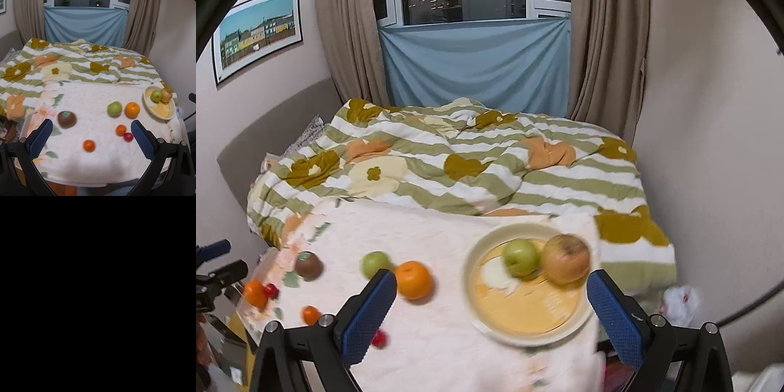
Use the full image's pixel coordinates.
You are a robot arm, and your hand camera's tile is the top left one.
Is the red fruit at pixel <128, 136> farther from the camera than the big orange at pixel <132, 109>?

No

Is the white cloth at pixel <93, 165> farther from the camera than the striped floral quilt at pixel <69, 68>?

No

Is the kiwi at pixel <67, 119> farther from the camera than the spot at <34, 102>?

No

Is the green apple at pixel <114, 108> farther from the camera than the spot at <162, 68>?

No

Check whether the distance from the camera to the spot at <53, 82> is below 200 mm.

No

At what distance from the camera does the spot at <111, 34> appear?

129.0 cm from the camera.

